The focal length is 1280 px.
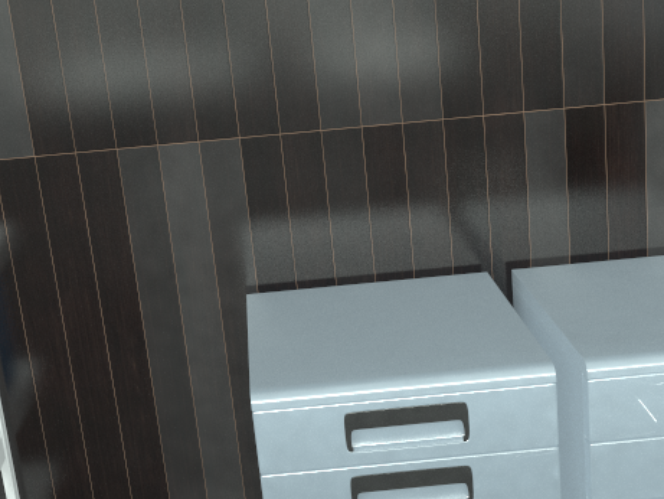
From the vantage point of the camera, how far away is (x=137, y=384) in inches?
99.5

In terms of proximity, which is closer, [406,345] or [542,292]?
[406,345]

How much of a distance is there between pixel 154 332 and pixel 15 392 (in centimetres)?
31

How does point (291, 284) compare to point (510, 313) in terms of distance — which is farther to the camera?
point (291, 284)

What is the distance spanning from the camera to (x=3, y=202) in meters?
2.40

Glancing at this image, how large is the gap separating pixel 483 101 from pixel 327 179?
326 mm

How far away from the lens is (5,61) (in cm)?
232

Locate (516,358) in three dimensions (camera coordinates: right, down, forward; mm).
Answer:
(286, 169, 1993)

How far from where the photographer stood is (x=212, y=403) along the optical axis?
2552mm

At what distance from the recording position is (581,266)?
2464 millimetres

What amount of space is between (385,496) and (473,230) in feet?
2.14

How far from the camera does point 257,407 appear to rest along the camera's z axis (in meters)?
1.93

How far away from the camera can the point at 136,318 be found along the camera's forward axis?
97.8 inches

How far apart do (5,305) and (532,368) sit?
3.50 ft

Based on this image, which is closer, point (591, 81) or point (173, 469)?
point (591, 81)

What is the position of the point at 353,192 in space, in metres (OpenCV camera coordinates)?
(0.04, -0.11, 2.44)

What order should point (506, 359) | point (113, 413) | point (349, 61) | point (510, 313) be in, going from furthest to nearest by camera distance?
point (113, 413) > point (349, 61) > point (510, 313) > point (506, 359)

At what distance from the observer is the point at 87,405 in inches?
99.8

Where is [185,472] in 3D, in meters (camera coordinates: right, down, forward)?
(-0.30, 0.45, 2.60)

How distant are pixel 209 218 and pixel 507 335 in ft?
2.13

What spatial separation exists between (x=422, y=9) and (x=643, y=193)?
0.56 meters

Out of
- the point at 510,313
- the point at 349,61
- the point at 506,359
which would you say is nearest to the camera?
the point at 506,359

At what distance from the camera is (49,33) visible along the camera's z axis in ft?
7.60
